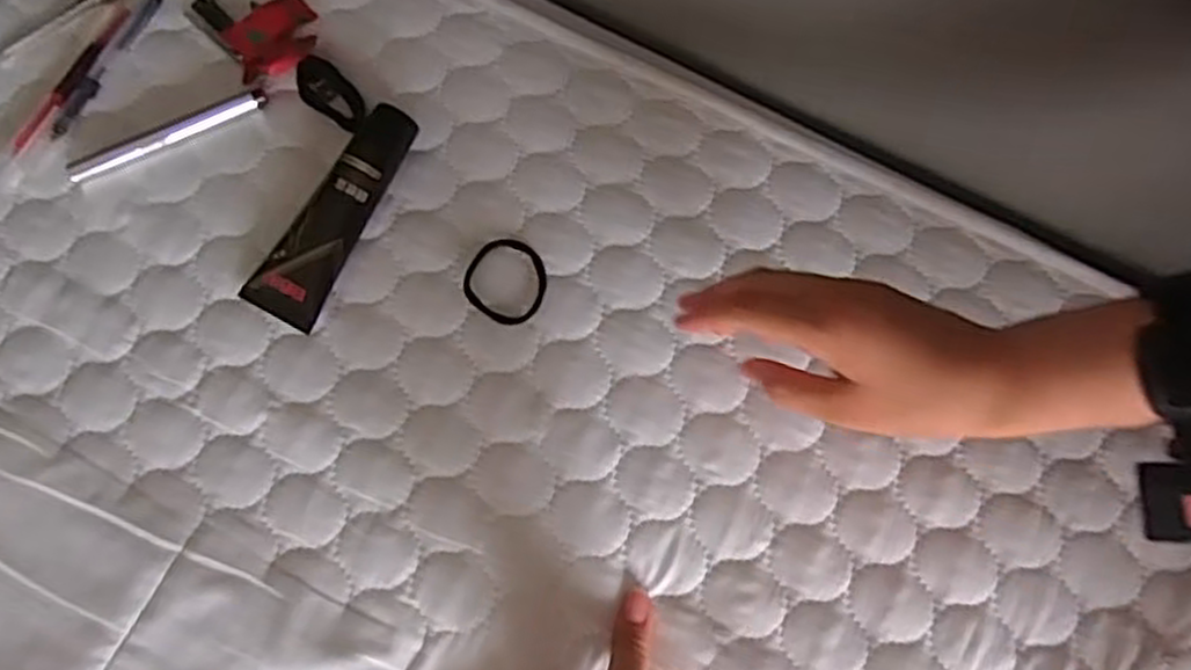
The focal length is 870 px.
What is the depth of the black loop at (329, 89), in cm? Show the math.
Edge pixels: (298, 63), (360, 124)
Real size ≈ 5.1 cm
Size in the image = sqrt((360 - 298)^2 + (124 - 63)^2) = 87 px
Depth = focal length * real size / size in the image = 870 * 5.1 / 87 = 51.0 cm
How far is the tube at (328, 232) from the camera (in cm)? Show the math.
Edge pixels: (389, 105), (272, 316)
Real size ≈ 13.4 cm
Size in the image = sqrt((389 - 272)^2 + (316 - 105)^2) = 241 px
Depth = focal length * real size / size in the image = 870 * 13.4 / 241 = 48.4 cm
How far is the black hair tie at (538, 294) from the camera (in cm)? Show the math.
Edge pixels: (504, 238), (505, 325)
Real size ≈ 4.9 cm
Size in the image = sqrt((505 - 504)^2 + (325 - 238)^2) = 87 px
Depth = focal length * real size / size in the image = 870 * 4.9 / 87 = 49.0 cm
